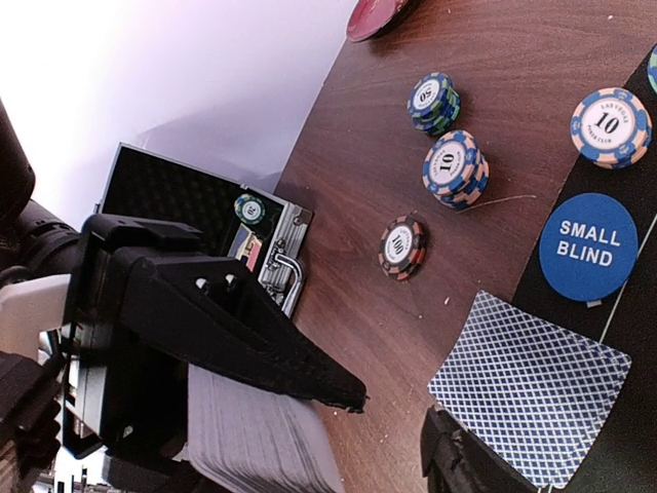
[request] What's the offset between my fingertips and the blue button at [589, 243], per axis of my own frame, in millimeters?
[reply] 109 mm to the right, 38 mm up and 50 mm forward in the gripper frame.
